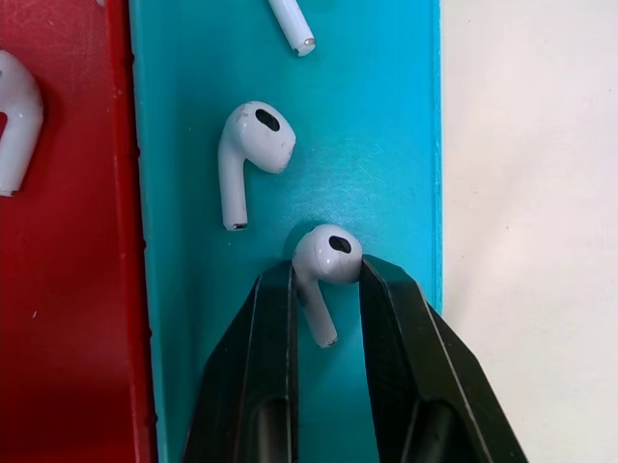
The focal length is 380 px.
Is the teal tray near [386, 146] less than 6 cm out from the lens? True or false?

false

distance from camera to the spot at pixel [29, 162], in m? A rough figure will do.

approximately 0.10 m

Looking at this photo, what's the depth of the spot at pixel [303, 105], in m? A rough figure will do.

approximately 0.11 m

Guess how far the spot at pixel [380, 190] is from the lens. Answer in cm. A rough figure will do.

approximately 11 cm

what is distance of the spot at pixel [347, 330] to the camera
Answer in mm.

approximately 104 mm

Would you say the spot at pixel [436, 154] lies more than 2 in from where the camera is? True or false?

true

